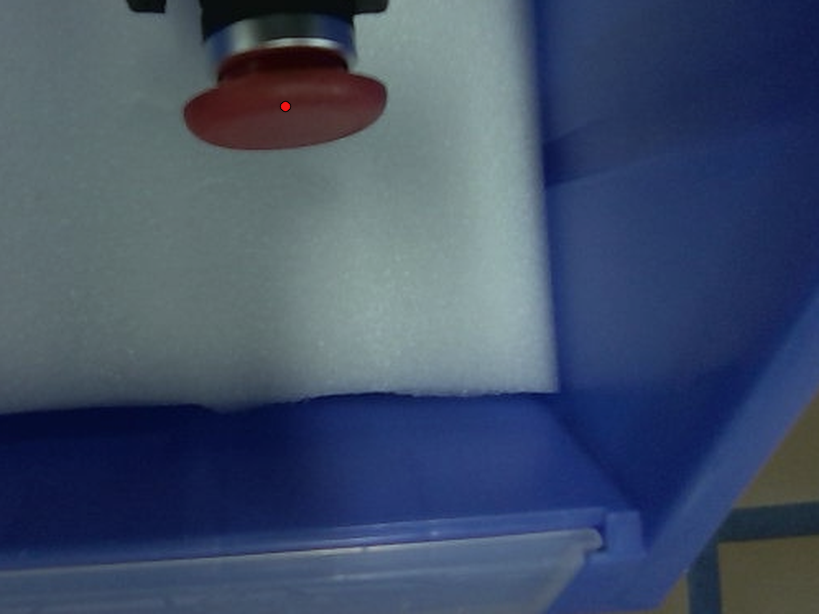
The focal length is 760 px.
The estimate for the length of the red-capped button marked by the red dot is four centimetres.
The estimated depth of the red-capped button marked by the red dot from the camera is fifteen centimetres.
